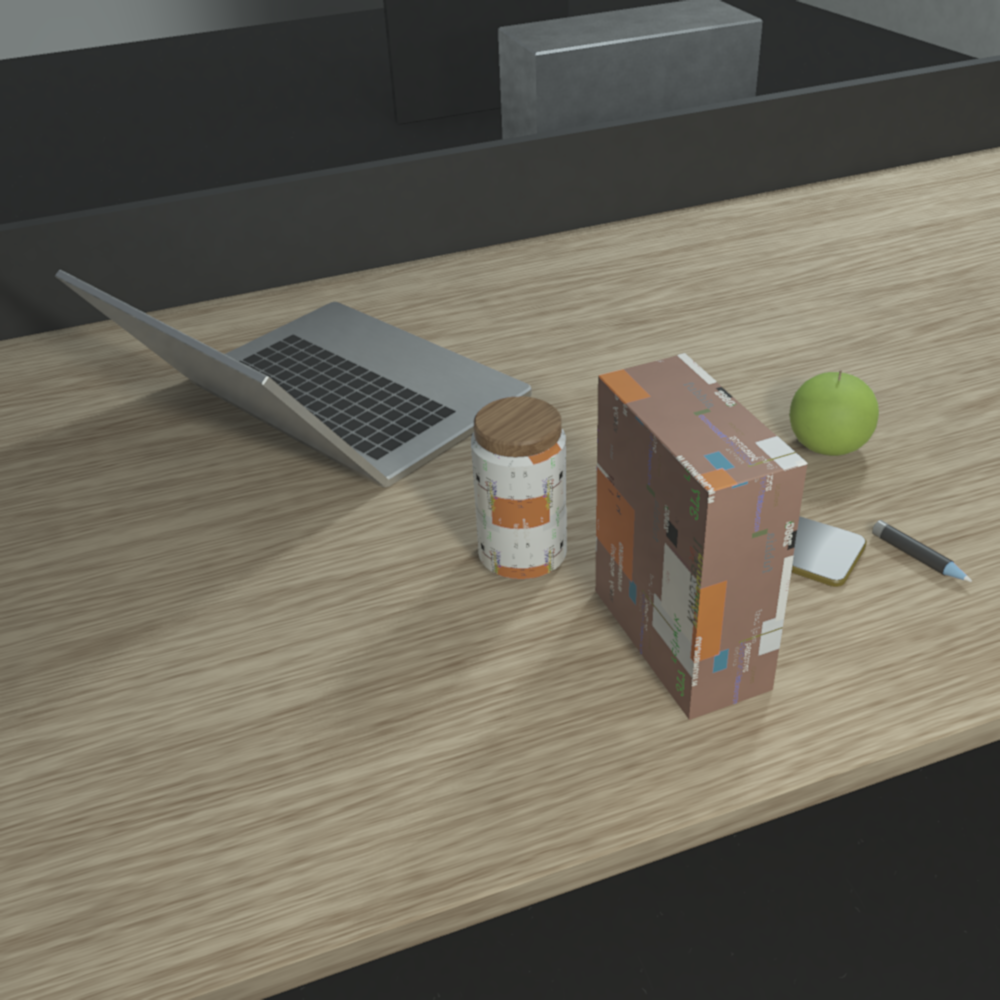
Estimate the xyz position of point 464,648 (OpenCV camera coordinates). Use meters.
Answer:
(-0.028, 0.119, 0.900)

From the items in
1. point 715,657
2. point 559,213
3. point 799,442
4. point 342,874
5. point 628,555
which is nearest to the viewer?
point 342,874

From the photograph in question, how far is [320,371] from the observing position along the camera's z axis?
1.23 metres

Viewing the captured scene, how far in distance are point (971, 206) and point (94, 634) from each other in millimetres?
1262

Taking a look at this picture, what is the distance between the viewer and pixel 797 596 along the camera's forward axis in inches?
36.69

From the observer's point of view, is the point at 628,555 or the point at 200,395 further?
the point at 200,395

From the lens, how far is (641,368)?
823 mm

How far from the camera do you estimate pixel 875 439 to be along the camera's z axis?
1107 millimetres

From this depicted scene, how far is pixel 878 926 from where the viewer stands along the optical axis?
136.3 centimetres

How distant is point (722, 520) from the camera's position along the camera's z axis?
721mm

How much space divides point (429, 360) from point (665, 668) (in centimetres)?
52.7

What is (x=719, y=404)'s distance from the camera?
0.78m

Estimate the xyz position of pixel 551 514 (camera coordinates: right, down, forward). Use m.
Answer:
(0.042, 0.012, 0.925)

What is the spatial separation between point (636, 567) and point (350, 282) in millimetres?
732

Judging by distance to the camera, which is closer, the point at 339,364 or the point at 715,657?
the point at 715,657

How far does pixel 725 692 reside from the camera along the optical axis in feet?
2.72

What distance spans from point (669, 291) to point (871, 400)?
39.0 cm
